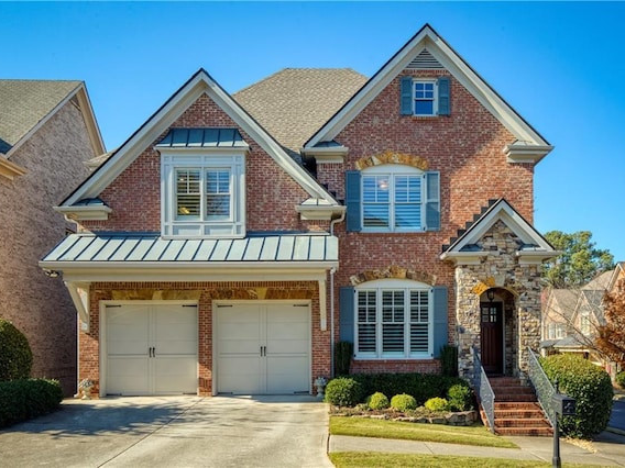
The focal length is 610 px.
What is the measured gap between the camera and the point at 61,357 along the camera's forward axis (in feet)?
69.9

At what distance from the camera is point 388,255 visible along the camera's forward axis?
17.6m

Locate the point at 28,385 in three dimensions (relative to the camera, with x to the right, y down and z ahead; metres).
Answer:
(-6.46, 3.43, 13.88)

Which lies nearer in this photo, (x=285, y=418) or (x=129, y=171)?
(x=285, y=418)

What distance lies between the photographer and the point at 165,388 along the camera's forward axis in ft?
55.7

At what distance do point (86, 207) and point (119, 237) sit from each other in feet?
3.97

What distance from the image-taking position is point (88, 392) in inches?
653

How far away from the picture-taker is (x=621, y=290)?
29167mm

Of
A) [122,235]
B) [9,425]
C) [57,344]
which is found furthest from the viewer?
[57,344]

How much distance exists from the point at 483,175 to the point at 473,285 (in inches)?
133

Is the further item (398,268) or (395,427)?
(398,268)

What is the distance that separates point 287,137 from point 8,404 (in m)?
11.2

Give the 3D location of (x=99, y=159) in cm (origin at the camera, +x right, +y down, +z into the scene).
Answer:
(-667, -233, 1912)

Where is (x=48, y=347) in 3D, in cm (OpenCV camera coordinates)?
(-886, 383, 2054)

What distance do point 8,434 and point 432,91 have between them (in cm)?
1400

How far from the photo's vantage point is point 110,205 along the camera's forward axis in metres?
16.9

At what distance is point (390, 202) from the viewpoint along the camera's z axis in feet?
58.6

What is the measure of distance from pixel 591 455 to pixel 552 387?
1960 mm

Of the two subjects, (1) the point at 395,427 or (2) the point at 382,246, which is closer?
(1) the point at 395,427

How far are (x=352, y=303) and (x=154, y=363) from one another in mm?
5800

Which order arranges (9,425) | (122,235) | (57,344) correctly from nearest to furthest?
(9,425) → (122,235) → (57,344)

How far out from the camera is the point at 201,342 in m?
16.9

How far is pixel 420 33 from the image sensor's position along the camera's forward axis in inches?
695
